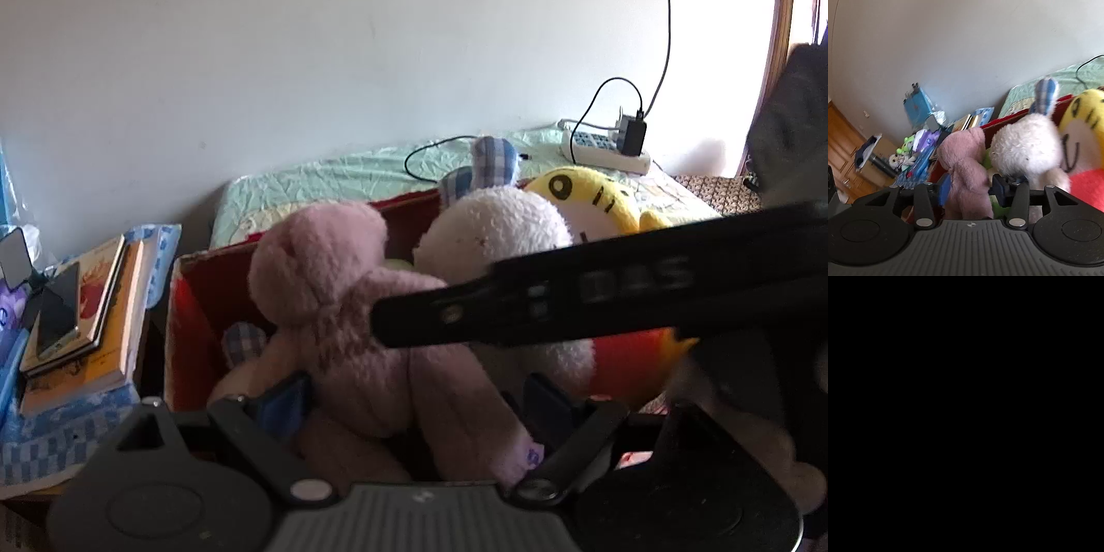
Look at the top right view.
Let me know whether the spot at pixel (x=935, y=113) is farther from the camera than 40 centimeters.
yes
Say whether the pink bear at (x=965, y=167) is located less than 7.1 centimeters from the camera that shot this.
no
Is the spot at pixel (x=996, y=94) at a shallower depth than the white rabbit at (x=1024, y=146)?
no
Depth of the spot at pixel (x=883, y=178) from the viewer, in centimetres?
approx. 100.3 centimeters
